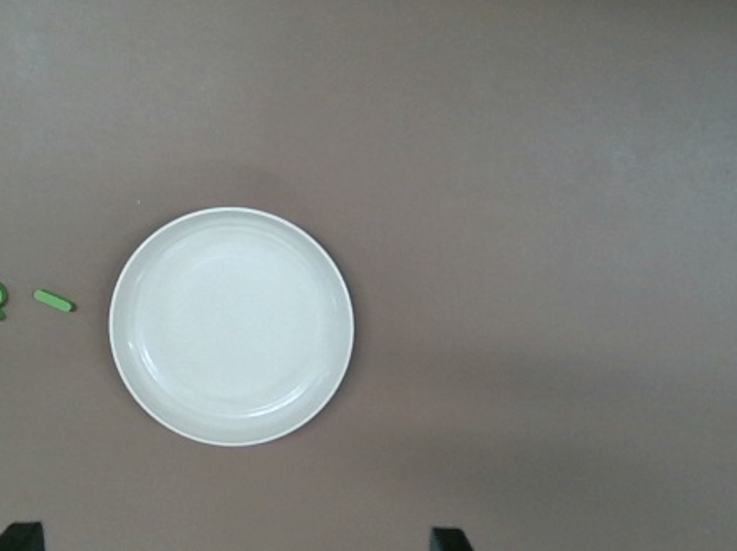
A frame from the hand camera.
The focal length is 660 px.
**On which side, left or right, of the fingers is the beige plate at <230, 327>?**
left

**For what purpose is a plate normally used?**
A plate is normally used for holding or serving food.

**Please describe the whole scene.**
A round, pale plate with nothing on it rests on a plain brownish-grey surface. To its left are a small green bar-shaped piece and another green item that is cut off by the edge of the photo. Two dark gripper tips are visible along the bottom edge.

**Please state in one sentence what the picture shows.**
The picture shows an empty, light-coloured round plate on a brownish-grey surface, with small green items to its left and dark gripper tips at the bottom edge.

